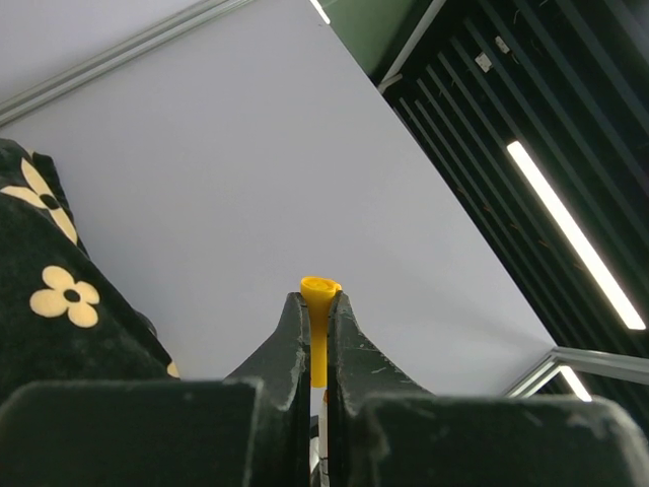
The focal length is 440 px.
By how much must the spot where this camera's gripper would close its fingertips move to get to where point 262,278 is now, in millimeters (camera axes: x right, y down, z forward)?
(-123, 50, 725)

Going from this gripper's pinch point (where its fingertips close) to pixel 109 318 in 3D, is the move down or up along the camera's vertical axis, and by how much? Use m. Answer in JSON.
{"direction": "down", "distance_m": 0.101}

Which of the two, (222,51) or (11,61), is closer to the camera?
(11,61)

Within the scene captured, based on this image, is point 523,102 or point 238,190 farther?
point 523,102

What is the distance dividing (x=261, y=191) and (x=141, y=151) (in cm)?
25.0

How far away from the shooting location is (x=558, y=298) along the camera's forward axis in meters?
2.75

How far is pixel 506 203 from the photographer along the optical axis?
2.63m

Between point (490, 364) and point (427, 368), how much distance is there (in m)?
0.14

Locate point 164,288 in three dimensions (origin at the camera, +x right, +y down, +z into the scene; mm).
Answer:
(-310, 87, 845)

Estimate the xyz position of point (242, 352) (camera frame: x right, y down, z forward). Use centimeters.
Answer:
(-15.9, 21.2, 85.0)

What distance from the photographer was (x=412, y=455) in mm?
31

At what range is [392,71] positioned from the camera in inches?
100.84

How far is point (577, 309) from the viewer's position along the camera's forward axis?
2642 mm

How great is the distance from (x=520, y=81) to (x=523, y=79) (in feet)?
0.05

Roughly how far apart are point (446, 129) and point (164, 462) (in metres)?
2.87

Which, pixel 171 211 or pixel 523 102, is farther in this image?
pixel 523 102

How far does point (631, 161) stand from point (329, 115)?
57.81 inches

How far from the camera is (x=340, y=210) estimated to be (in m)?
0.91

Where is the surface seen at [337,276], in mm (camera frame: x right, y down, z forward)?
(25, 67, 895)

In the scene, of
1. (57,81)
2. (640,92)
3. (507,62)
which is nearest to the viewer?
(57,81)

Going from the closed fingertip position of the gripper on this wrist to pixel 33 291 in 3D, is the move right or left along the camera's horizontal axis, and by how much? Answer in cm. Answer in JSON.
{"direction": "left", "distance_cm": 41.1}

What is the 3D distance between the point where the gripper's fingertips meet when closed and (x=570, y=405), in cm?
11.8

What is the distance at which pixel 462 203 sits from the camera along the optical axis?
3039 millimetres

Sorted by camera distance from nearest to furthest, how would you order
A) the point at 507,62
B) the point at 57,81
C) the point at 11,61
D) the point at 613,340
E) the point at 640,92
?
the point at 11,61 < the point at 57,81 < the point at 640,92 < the point at 507,62 < the point at 613,340

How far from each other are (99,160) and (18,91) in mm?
185

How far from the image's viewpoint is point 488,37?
80.13 inches

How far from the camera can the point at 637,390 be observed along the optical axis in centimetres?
255.0
